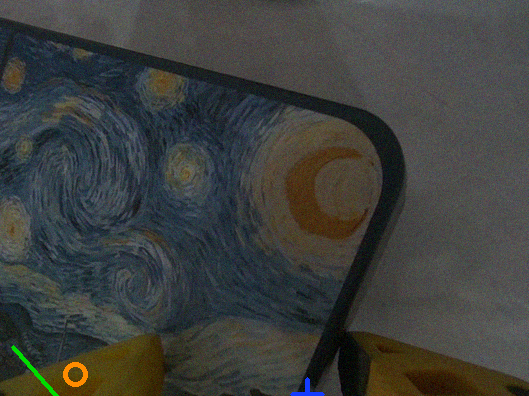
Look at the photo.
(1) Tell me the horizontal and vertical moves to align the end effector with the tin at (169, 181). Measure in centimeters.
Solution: 2.2 cm to the left; 4.0 cm up.
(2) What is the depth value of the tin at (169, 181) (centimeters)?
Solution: 9.3 cm.
